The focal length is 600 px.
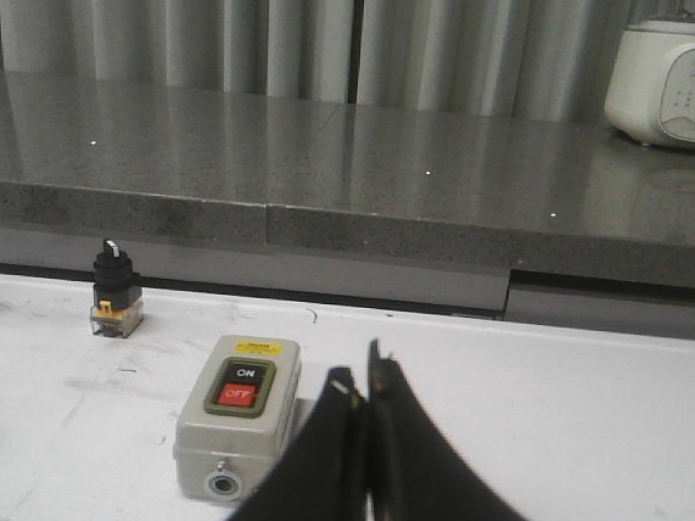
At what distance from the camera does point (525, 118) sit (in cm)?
106.7

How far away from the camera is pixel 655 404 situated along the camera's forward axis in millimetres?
450

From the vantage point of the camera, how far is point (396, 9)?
104.0cm

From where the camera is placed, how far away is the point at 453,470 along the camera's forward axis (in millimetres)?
77

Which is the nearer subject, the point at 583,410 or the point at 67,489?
the point at 67,489

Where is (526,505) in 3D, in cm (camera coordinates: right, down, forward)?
(10.4, 14.2, 35.2)

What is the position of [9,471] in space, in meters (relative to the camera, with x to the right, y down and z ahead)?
(-0.193, 0.120, 0.350)

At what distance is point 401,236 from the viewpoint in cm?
52.0

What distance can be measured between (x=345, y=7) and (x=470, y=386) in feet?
2.596

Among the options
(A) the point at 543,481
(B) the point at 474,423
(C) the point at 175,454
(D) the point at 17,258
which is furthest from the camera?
(D) the point at 17,258

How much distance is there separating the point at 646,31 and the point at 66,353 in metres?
0.851

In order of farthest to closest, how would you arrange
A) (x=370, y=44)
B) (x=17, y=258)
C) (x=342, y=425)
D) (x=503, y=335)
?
(x=370, y=44) → (x=17, y=258) → (x=503, y=335) → (x=342, y=425)

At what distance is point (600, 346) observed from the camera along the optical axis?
0.524m

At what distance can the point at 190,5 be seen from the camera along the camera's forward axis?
3.479 ft

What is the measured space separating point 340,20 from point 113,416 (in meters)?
0.840

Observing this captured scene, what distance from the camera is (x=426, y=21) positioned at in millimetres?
1035

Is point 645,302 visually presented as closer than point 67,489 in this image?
No

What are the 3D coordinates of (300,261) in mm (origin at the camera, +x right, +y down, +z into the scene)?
(-44, 1, 550)

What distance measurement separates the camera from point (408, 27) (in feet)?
3.473

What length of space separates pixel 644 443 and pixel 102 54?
106.3cm

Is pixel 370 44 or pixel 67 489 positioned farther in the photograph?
pixel 370 44

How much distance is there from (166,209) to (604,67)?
0.870 meters

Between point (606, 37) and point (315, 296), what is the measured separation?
80.1 cm
